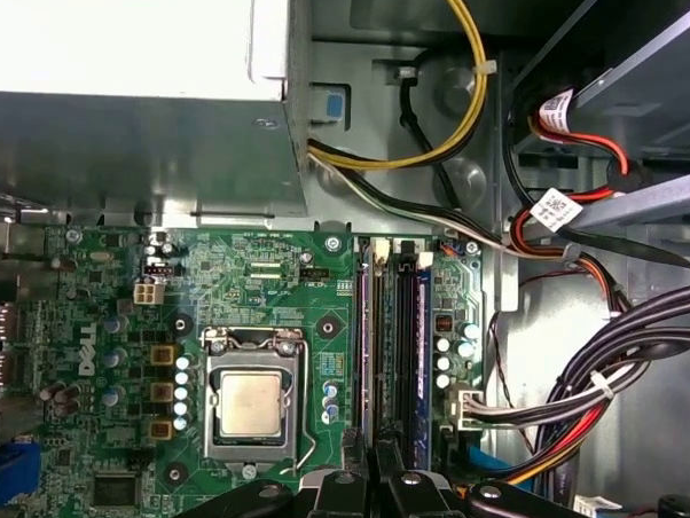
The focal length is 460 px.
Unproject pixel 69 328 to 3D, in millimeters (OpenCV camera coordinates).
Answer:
(-140, 35, 227)

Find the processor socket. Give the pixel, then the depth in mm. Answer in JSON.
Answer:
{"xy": [252, 401], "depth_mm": 224}

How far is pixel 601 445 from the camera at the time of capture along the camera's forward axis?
0.255 meters

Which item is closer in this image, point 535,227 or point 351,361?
point 535,227

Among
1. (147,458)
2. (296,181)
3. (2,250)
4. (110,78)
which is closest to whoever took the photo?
(110,78)

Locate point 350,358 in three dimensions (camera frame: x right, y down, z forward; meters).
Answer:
(0.003, 0.051, 0.233)

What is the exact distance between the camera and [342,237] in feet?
0.780

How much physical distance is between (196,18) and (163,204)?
0.137 m

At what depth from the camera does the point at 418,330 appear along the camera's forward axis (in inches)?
8.70

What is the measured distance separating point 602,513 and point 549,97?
7.92 inches

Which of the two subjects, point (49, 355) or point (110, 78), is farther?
point (49, 355)

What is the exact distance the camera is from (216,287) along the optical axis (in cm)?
23.3

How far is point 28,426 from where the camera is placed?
217 millimetres

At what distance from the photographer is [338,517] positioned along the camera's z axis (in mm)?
85

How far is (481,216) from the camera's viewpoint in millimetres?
253

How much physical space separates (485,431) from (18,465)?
231 mm

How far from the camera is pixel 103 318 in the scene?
228 millimetres

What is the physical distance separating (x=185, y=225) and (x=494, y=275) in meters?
0.170
